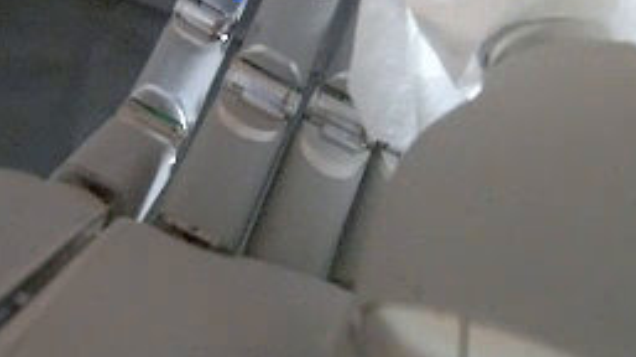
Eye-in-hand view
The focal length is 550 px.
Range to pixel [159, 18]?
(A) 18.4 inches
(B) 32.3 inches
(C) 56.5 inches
A
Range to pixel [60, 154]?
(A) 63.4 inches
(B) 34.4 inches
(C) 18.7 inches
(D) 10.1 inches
C
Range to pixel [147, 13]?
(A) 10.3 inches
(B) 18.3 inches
B
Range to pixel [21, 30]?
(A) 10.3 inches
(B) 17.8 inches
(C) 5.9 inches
B
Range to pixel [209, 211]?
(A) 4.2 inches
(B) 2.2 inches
A
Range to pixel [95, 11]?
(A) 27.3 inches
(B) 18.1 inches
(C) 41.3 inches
B
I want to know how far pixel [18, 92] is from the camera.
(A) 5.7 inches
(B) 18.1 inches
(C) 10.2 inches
B
